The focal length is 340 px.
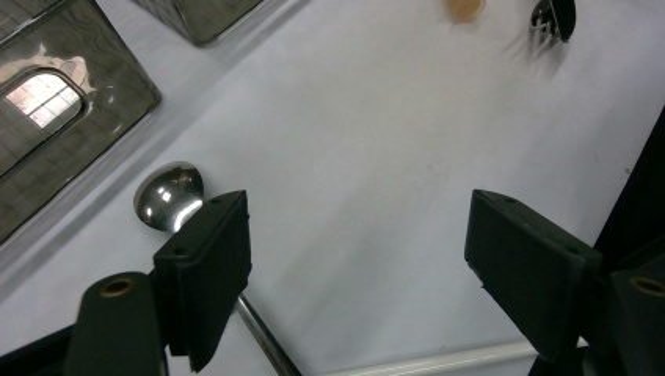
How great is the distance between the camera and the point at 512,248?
81 mm

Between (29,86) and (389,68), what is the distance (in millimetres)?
182

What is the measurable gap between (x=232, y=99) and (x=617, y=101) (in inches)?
9.12

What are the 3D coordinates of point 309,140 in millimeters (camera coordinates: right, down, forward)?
(-13, -28, 196)

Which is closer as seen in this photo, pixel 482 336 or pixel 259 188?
pixel 482 336

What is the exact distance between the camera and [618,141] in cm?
19.2

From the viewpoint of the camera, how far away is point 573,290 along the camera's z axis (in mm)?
66

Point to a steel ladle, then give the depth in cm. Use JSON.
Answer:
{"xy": [168, 195], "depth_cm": 17.1}

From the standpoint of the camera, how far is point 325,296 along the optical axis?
162 millimetres

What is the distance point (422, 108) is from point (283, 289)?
129 mm

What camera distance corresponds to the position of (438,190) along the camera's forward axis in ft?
0.60

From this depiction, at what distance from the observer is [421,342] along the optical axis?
0.15 m

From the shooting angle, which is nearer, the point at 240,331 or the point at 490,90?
the point at 240,331

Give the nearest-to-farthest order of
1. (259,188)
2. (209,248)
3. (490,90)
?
1. (209,248)
2. (259,188)
3. (490,90)

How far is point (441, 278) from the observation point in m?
0.17

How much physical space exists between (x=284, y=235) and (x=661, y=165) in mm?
209

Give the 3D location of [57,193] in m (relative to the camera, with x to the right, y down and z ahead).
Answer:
(-0.147, 0.003, 0.181)

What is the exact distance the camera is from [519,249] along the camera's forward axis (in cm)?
7.8
